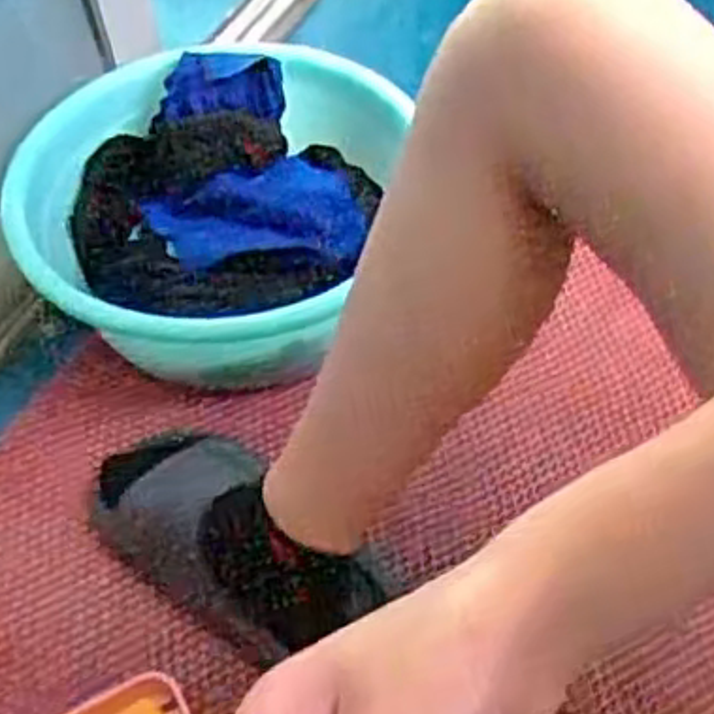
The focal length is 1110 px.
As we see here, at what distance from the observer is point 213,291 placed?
34.66 inches

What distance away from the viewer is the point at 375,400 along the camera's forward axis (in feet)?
2.148

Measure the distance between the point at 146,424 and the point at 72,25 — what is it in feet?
1.049

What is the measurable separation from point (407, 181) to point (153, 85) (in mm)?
383

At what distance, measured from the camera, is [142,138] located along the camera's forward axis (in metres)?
0.893

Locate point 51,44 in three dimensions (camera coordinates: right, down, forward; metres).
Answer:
(-0.234, -0.243, 0.875)

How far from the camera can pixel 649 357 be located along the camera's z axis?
632 millimetres

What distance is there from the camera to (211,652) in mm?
788

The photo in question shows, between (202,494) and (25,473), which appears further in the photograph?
(25,473)

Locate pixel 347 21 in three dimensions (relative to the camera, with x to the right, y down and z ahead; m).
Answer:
(-0.010, -0.377, 1.235)

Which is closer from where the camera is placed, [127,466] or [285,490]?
[285,490]

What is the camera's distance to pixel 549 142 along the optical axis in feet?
1.926

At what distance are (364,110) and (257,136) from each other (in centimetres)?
9.8

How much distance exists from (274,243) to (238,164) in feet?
0.242

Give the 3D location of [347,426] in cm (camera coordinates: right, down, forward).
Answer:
(-0.5, 4.1, 66.0)

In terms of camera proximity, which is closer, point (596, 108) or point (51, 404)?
point (596, 108)

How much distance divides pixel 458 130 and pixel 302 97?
0.371 metres

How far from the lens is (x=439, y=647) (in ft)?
0.978

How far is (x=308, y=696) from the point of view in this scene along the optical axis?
303 millimetres

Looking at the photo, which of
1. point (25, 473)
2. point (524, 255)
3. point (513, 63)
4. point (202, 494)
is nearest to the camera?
point (513, 63)

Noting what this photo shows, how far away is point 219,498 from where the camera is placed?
0.764m

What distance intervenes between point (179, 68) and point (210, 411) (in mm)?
278

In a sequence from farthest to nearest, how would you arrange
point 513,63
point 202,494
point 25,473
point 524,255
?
point 25,473
point 202,494
point 524,255
point 513,63
